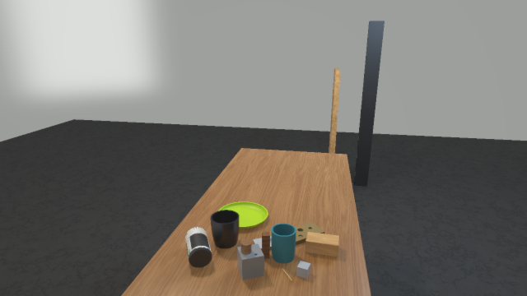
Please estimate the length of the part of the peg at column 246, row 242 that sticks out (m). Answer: 0.03
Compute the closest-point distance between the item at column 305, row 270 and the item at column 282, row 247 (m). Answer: 0.04
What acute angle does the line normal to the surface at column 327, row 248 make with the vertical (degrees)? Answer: 89
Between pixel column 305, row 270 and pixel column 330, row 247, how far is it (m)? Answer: 0.13
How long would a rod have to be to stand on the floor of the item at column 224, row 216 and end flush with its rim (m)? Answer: 0.09
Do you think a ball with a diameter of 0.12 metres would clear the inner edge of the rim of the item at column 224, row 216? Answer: No.
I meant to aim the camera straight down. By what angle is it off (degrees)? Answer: 72
